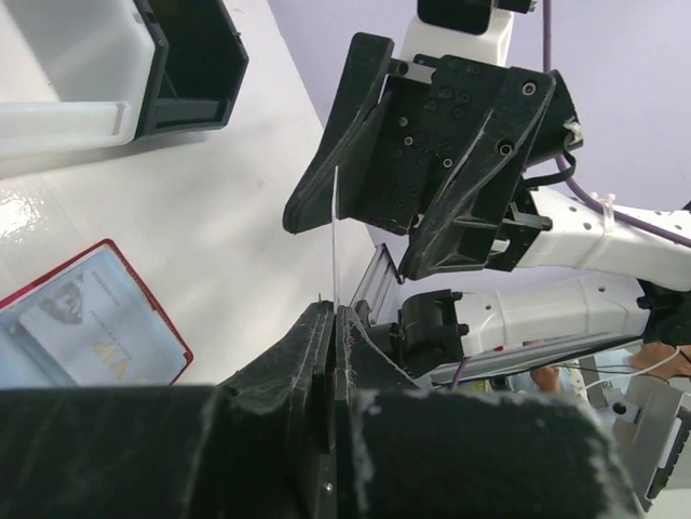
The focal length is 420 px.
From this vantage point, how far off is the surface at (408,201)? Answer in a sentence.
Its depth is about 23.9 centimeters.

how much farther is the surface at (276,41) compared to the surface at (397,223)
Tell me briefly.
About 39.3 centimeters further away.

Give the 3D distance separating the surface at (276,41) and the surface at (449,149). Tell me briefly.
Close to 52.1 centimeters.

